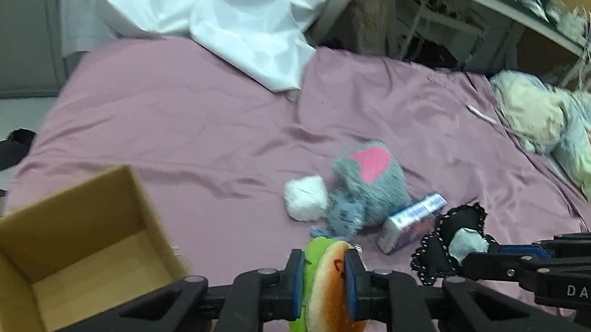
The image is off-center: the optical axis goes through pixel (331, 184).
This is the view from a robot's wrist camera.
[request] Relative to the camera, where is the plush hamburger? Axes are x right, y down, z forward; units are m.
[reply] (0.002, 0.053, 0.128)
[request] Taking the camera as the origin, where is the white soft ball? Express it as x, y, z in m along x right, y down, z forward.
[reply] (-0.021, 0.020, 0.343)
